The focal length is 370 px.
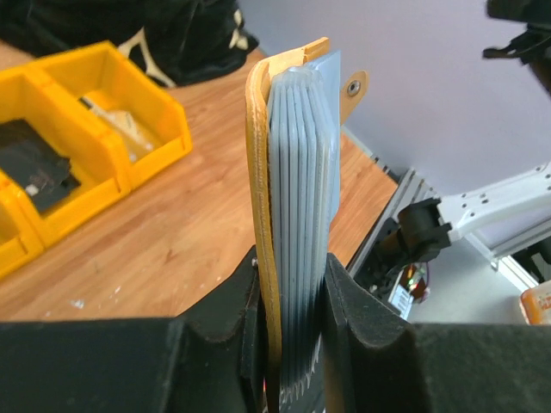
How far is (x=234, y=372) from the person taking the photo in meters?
0.070

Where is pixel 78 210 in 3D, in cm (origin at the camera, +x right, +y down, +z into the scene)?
(-22.0, 0.4, 43.0)

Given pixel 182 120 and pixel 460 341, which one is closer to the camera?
pixel 460 341

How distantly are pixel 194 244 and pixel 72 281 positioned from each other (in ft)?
0.492

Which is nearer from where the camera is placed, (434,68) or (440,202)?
(440,202)

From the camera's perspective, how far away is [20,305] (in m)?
0.390

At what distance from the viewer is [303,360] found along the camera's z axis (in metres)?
0.107

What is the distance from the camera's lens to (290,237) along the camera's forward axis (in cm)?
9.0

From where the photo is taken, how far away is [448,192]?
34.63 inches

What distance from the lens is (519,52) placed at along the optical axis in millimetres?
317

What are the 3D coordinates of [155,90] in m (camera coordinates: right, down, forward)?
(-0.167, -0.162, 0.532)

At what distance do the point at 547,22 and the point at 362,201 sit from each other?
0.538m

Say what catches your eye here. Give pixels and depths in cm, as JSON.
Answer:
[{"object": "black wallet", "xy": [20, 159], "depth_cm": 45.0}, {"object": "card holder", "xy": [259, 172], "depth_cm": 8.2}]

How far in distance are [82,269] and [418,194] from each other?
702mm

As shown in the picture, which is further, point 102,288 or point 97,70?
point 97,70

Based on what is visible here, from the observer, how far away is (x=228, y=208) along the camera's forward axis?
576 millimetres

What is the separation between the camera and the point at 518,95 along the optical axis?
696 millimetres

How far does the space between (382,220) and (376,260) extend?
11.0 cm
